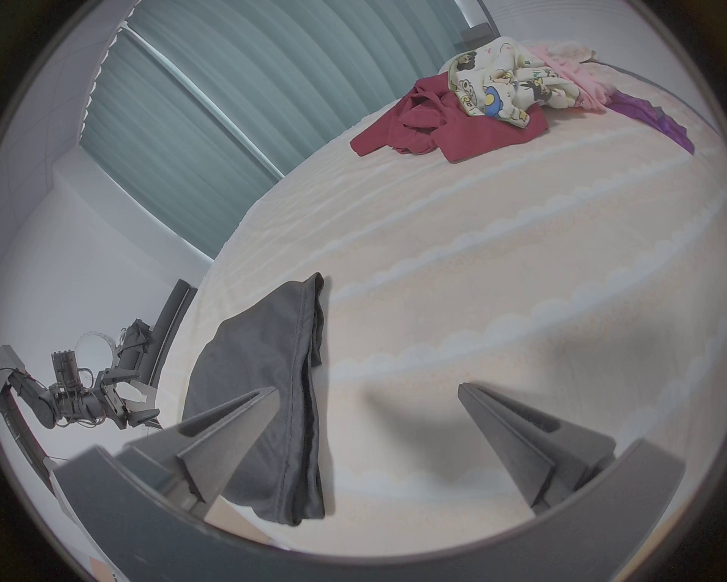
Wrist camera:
> The point at (200,256) and the point at (193,242): distance (cm)?
About 19.3 cm
> Depth reading at the point at (324,261) (cm)?
About 24.0 cm
> How far is the point at (391,230) from where the picture was taken (cm)?
About 20.0 cm
> Q: distance between the point at (391,230) and the point at (461,300) (cm)?
About 10.9 cm
